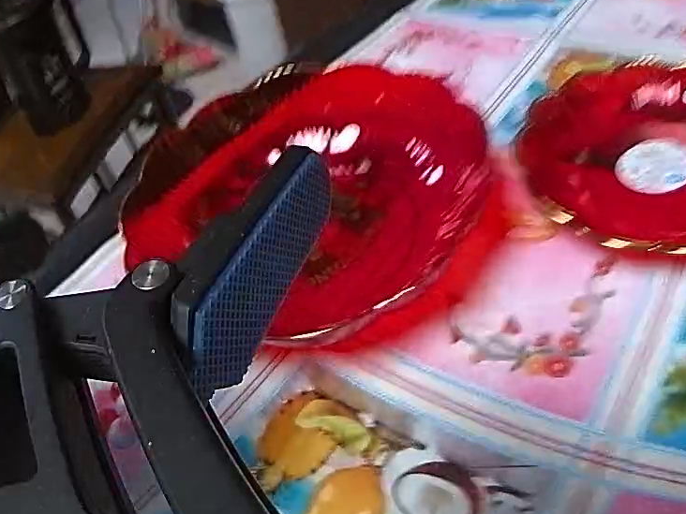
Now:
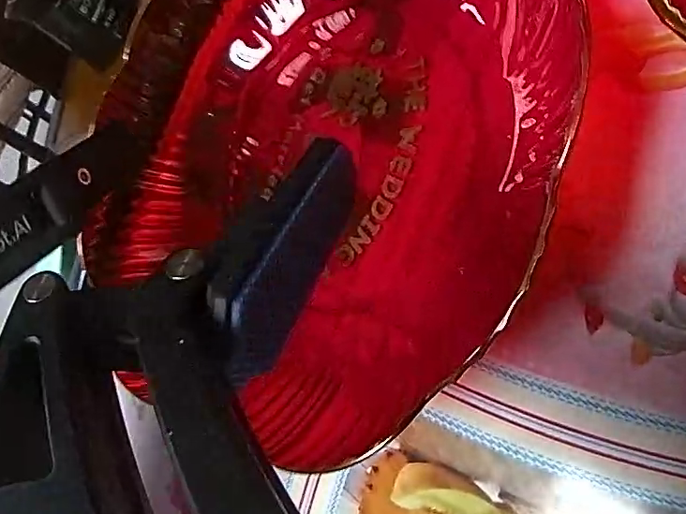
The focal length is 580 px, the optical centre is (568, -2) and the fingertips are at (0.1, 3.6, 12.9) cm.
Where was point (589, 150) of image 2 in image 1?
[471, 258]
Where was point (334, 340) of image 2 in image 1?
[292, 327]
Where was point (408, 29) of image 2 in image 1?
[383, 180]
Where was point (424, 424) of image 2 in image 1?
[333, 377]
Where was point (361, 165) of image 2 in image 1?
[334, 242]
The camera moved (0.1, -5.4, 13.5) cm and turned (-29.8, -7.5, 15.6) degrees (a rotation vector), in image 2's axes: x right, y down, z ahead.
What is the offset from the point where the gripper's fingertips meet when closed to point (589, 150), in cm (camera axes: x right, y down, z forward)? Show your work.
Match in image 1: (471, 258)
Lens distortion: too large to triangulate
Depth by eye ≈ 14.8 cm
Right of the camera = (x - centre x) × depth / focal length = (589 - 568) × 14.8 / 580 = 0.5 cm
Down from the camera = (y - centre y) × depth / focal length = (150 - (-2)) × 14.8 / 580 = 3.9 cm
From the fingertips = (right, down, depth) - fingertips = (0.5, 3.9, 14.8) - (0.1, 3.6, 12.9) = (0.4, 0.3, 1.9) cm
If I closed now, would that point be between the fingertips? no
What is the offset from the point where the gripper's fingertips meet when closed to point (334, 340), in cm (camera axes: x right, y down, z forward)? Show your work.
Match in image 1: (292, 327)
Lens distortion: too large to triangulate
Depth by eye ≈ 13.0 cm
Right of the camera ≈ -6.5 cm
Down from the camera ≈ 9.5 cm
From the fingertips = (right, down, depth) - fingertips = (-6.5, 9.5, 13.0) - (0.1, 3.6, 12.9) = (-6.6, 5.9, 0.1) cm
If I closed now, would that point be between the fingertips? no
